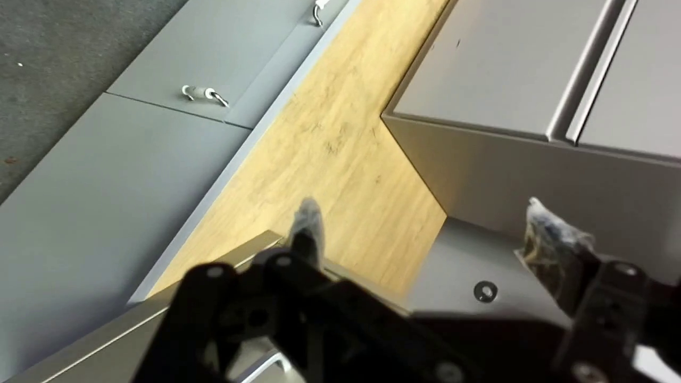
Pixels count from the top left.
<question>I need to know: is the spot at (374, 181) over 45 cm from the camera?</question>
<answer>Yes.</answer>
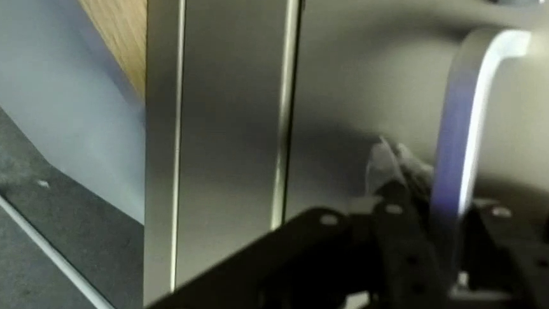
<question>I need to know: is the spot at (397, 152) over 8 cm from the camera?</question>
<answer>Yes.</answer>
